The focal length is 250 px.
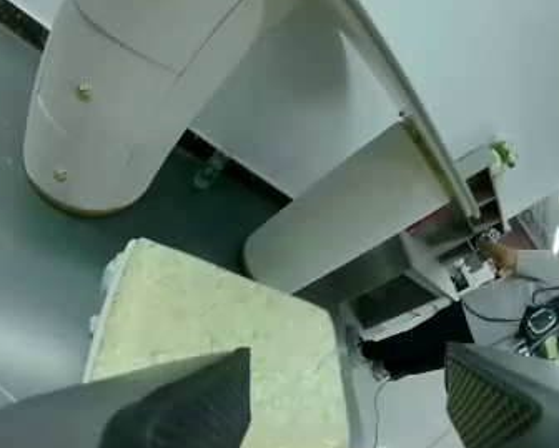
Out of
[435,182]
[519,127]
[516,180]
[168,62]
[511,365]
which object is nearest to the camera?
[511,365]

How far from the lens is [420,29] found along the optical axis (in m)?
0.618

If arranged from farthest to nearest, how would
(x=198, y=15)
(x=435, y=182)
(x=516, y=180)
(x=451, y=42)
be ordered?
(x=516, y=180) > (x=451, y=42) > (x=435, y=182) > (x=198, y=15)

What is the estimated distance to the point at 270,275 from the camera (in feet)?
2.761

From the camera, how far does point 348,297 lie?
1.204 meters

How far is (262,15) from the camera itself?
0.362 meters

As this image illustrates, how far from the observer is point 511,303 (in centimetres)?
85.4

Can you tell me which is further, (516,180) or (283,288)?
(516,180)

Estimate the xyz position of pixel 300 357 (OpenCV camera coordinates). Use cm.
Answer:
(2.4, 19.7, 34.8)

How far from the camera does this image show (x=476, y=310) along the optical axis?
0.992 meters

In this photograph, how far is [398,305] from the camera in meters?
1.515

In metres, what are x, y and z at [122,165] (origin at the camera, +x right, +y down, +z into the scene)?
(-0.359, -0.127, 0.547)

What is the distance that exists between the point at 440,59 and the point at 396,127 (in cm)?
44.3

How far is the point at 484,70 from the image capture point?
26.36 inches

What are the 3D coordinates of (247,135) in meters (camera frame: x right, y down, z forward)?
(-0.131, -0.334, 0.951)

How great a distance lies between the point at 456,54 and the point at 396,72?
0.680m

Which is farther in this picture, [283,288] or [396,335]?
[396,335]

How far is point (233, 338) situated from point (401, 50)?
944mm

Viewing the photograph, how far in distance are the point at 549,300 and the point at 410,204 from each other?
39.08 inches

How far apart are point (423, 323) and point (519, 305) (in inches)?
21.26

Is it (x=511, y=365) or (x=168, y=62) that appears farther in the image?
(x=168, y=62)

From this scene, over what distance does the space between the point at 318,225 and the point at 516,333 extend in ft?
3.728

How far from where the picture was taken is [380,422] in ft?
4.013
